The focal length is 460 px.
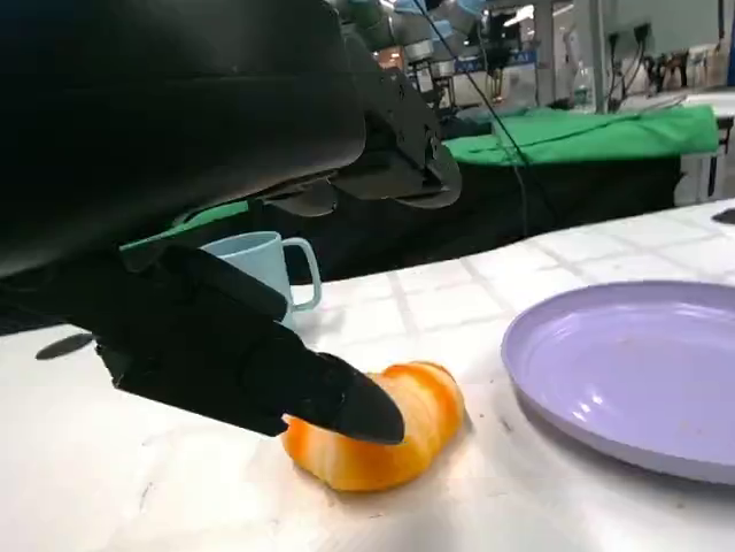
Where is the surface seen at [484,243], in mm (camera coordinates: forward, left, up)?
(753, -183, 58)

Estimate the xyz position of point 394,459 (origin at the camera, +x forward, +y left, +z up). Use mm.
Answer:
(222, -10, -90)

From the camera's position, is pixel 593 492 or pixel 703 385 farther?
pixel 703 385

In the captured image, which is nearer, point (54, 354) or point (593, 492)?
point (593, 492)

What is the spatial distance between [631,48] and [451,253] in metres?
0.853

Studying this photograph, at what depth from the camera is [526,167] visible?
71.8 cm

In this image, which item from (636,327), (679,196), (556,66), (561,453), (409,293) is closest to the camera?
(561,453)

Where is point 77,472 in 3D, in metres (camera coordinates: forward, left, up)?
(0.288, 0.191, -0.126)

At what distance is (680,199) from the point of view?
0.740m

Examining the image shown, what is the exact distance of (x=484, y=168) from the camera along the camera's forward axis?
0.718m

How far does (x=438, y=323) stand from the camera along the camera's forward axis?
1.315 ft

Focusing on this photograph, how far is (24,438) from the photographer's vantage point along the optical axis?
0.335 meters

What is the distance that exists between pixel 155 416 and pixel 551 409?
276 mm

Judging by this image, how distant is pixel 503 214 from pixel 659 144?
0.260m

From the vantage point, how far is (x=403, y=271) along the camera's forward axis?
0.547 meters

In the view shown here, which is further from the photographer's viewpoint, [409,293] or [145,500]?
[409,293]

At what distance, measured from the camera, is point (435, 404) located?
0.799 feet

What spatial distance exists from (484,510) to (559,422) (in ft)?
0.190

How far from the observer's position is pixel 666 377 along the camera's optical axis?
0.271 metres

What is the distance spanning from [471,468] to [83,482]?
23.7cm

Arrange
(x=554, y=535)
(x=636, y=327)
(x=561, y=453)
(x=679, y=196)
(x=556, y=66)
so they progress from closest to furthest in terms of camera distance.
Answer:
1. (x=554, y=535)
2. (x=561, y=453)
3. (x=636, y=327)
4. (x=679, y=196)
5. (x=556, y=66)

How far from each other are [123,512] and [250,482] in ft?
0.235

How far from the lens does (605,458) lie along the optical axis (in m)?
0.226
